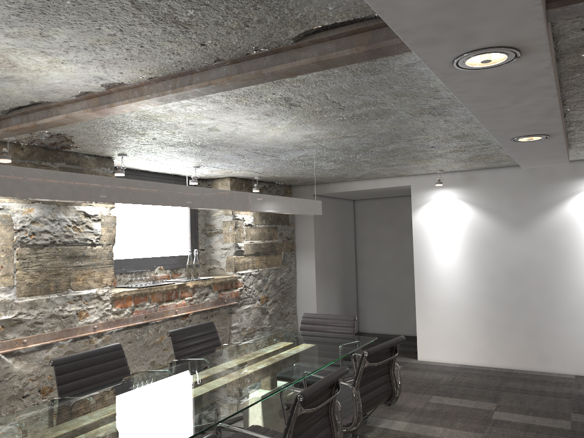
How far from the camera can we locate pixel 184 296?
4.76 meters

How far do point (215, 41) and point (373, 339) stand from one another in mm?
2530

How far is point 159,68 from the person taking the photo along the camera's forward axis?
2.04m

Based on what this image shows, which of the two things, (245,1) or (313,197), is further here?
(313,197)

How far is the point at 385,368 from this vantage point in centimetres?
308

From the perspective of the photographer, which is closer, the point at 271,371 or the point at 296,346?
the point at 271,371

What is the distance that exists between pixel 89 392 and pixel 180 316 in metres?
2.15

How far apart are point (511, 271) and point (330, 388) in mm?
3694

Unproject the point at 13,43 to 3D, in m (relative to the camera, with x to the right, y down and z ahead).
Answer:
(-0.96, -0.60, 1.74)

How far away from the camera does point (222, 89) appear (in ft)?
6.69

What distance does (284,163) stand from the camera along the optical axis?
472 centimetres

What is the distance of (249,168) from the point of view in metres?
4.95

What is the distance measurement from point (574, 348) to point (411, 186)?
237 centimetres

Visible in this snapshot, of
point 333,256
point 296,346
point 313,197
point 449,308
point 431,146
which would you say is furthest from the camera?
point 333,256

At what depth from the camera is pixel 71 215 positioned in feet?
12.3

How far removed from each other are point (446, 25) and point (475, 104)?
36.6 inches

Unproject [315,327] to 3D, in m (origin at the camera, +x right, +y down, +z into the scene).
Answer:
(0.19, 0.87, 4.05)

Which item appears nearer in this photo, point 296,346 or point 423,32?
point 423,32

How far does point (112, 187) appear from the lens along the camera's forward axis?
2.18 m

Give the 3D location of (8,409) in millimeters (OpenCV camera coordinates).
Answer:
(-1834, 1232, 3276)

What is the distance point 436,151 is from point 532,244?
1.82 m

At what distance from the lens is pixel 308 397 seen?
6.66 ft

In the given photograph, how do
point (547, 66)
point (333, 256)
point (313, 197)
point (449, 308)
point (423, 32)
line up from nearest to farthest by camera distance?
point (423, 32) → point (547, 66) → point (449, 308) → point (313, 197) → point (333, 256)
